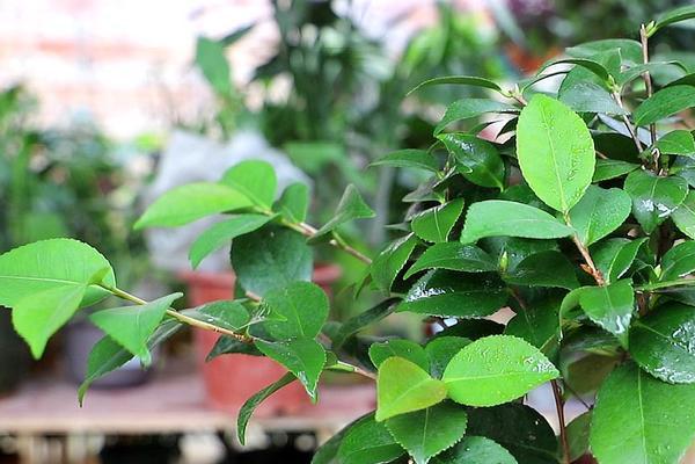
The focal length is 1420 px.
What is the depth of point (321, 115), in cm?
194.6
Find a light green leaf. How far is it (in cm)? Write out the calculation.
Location: (191, 204)
Edge pixels: (133, 224), (242, 193)
Size in pixels = √((242 - 133)² + (224 - 193)²) = 113 px
Real size ≈ 7.5 cm
Depth = focal length · real size / size in pixels = 1420 · 7.5 / 113 = 94.2 cm
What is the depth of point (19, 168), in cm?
194.1
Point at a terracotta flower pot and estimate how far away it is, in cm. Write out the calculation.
Location: (240, 367)
Edge pixels: (220, 273), (261, 415)
Size in pixels = √((261 - 220)² + (415 - 273)²) = 148 px
Real size ≈ 17.5 cm
Depth = focal length · real size / size in pixels = 1420 · 17.5 / 148 = 167.9 cm
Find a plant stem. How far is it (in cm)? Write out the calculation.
Location: (178, 314)
Edge pixels: (101, 287), (249, 341)
Size in pixels = √((249 - 101)² + (341 - 287)²) = 158 px
Real size ≈ 8.6 cm
Depth = focal length · real size / size in pixels = 1420 · 8.6 / 158 = 77.3 cm
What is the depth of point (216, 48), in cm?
175.6
